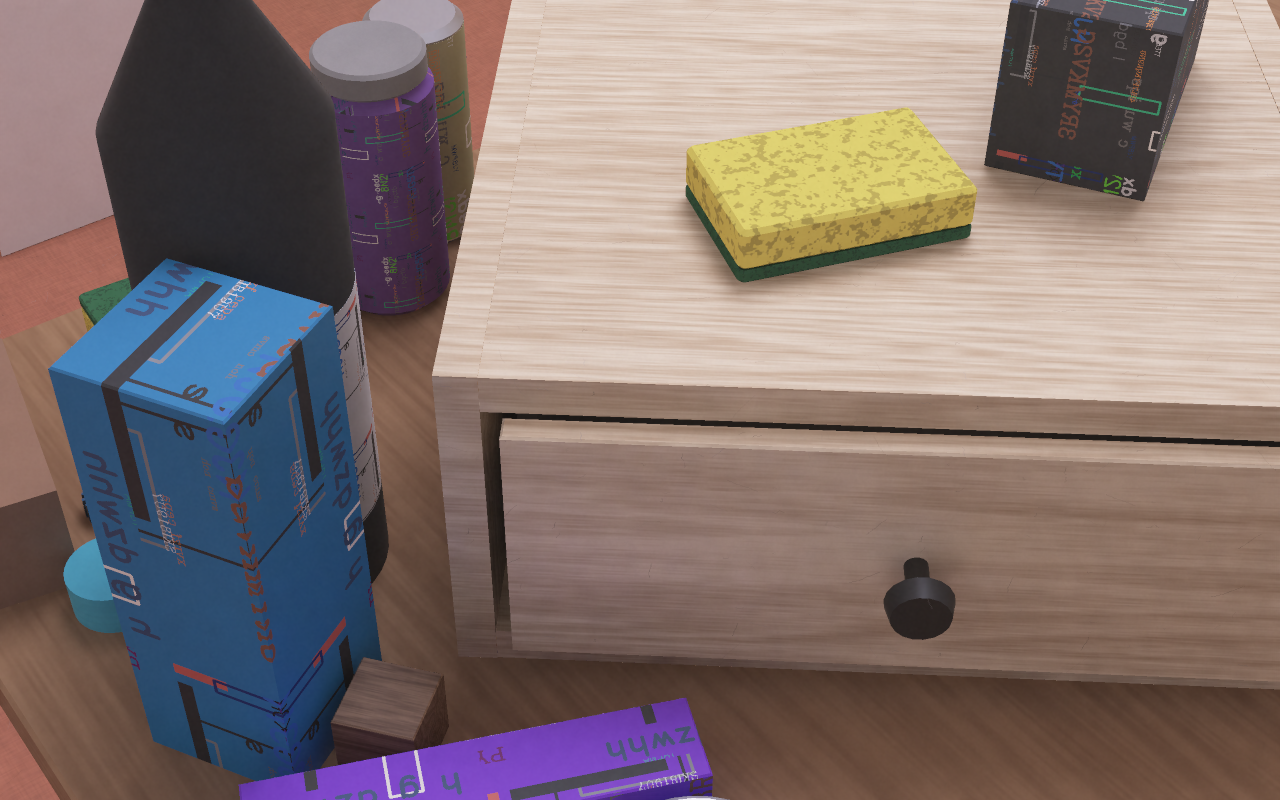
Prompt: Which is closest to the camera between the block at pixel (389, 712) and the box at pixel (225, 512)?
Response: the box

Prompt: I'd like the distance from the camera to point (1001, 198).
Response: 748 mm

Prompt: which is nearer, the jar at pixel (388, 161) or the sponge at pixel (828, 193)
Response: the sponge

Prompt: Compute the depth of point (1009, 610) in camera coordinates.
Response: 710 mm

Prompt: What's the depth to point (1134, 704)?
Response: 745 mm

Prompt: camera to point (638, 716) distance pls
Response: 698 mm

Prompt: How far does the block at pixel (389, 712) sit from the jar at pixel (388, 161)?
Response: 301 mm

